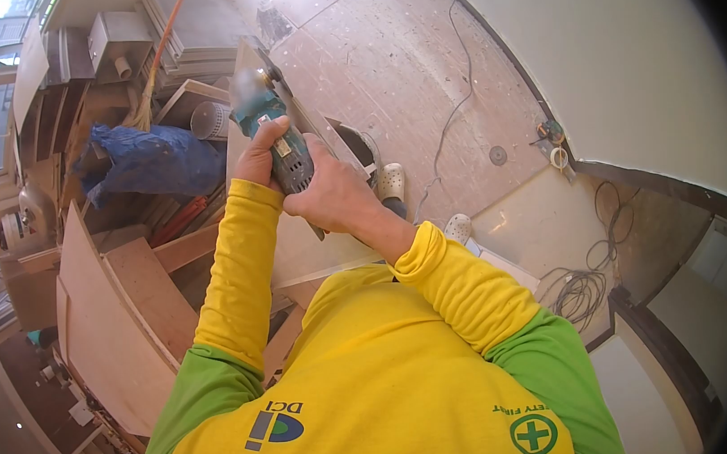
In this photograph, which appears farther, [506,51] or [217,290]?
[506,51]

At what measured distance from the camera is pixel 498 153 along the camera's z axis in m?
1.106

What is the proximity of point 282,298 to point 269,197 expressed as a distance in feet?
4.226

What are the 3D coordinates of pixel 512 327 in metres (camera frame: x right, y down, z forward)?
(0.158, 0.102, 0.246)

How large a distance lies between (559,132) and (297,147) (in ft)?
3.974

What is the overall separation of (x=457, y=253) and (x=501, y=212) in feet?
3.511

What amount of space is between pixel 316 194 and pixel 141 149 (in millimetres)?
740

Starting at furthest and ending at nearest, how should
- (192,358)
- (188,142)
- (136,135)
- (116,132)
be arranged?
(188,142) → (136,135) → (116,132) → (192,358)

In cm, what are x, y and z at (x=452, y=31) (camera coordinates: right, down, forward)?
(43.2, -90.0, 99.9)

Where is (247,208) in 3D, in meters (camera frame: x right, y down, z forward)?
(-0.135, -0.022, 0.303)

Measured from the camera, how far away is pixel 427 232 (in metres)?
0.286

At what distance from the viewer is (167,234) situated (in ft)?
4.653

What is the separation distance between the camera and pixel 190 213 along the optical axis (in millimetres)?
1338

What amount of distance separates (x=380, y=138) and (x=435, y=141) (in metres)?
0.248

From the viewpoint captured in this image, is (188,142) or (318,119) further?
(188,142)

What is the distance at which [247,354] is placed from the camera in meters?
0.307

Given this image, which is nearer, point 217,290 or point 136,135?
point 217,290

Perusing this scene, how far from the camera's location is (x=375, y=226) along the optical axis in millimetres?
288

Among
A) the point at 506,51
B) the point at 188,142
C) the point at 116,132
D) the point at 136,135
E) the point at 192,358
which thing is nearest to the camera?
the point at 192,358

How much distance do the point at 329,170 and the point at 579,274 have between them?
153.6 cm

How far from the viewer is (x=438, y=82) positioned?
3.562 ft

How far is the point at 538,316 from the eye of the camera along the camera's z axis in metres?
0.239

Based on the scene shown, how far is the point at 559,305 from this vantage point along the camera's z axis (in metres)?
1.232
